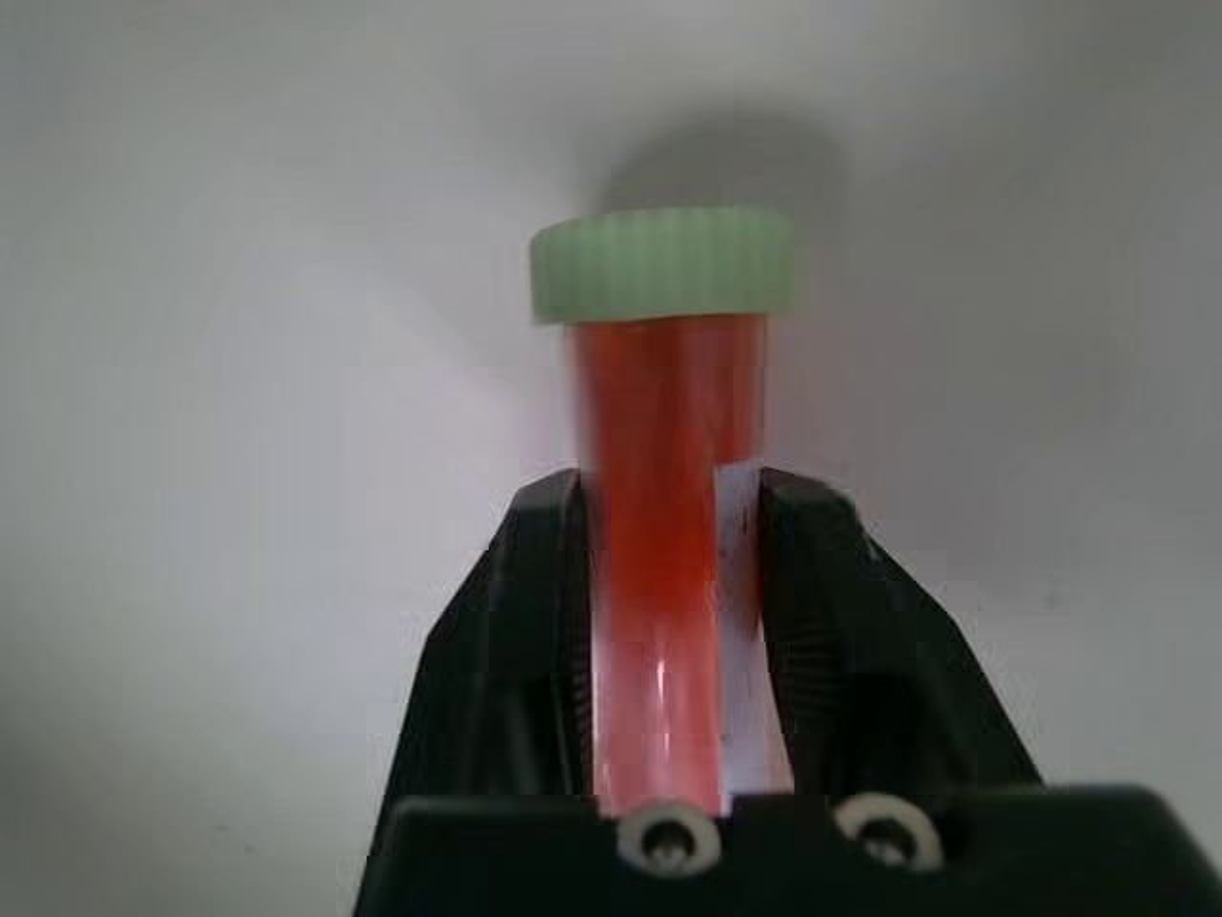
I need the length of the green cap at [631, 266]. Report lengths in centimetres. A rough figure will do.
I make the green cap at [631, 266] about 3 cm.
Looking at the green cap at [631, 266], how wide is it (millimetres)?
Just about 11 mm.
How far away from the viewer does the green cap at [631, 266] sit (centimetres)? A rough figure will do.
It's 8 cm away.
